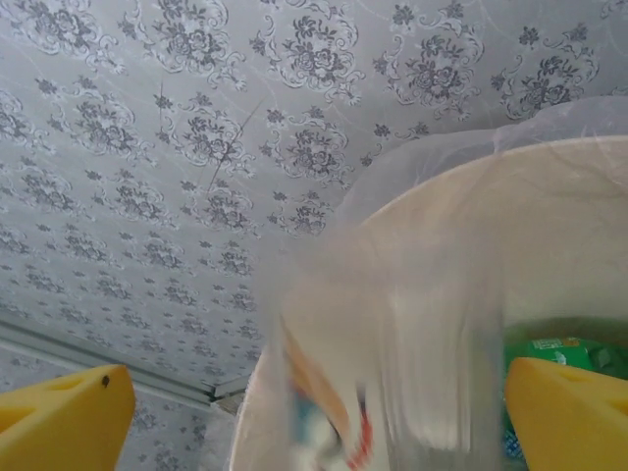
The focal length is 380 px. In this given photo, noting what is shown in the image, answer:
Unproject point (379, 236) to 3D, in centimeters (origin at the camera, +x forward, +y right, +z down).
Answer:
(23.2, 3.9, 0.1)

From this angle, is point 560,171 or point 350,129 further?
point 350,129

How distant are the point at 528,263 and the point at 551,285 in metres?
0.029

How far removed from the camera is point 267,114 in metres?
0.302

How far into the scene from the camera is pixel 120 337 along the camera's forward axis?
61.0 centimetres

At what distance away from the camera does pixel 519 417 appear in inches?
3.52

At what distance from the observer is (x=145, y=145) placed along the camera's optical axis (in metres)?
0.328

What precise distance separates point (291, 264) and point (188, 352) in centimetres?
31.9

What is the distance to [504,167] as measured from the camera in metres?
0.187

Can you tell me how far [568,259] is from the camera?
0.225 m

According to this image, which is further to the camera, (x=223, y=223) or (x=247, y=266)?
(x=247, y=266)

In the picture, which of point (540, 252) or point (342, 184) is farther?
point (342, 184)

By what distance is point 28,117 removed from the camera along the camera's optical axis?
1.013ft

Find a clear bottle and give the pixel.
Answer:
[392,373]

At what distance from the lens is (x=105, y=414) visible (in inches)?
3.26

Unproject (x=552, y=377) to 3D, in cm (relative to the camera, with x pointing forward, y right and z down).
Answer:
(7.8, 4.9, 2.9)

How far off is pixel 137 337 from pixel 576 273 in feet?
1.960

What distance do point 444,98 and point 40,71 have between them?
0.986 ft
